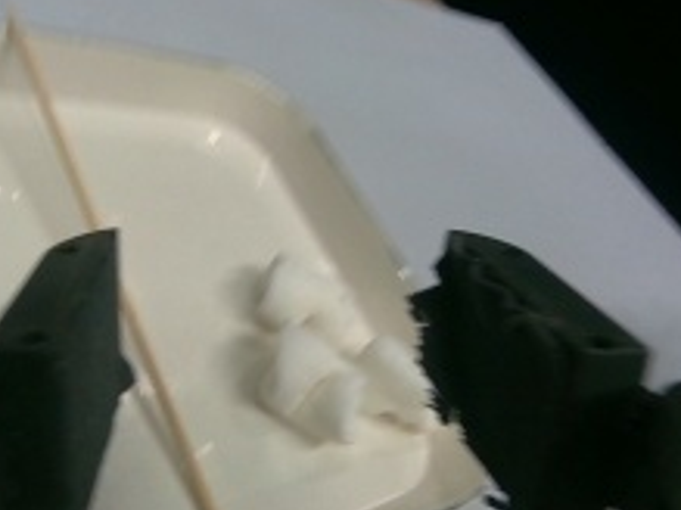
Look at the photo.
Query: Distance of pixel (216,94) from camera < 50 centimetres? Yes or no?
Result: yes
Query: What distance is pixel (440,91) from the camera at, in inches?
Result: ~15.3 inches
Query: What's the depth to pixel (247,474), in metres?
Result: ~0.151 metres
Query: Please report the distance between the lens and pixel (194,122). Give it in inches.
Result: ~8.8 inches
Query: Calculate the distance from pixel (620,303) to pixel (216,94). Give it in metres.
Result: ~0.226 metres
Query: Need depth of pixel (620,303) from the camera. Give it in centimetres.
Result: ~34.9 centimetres
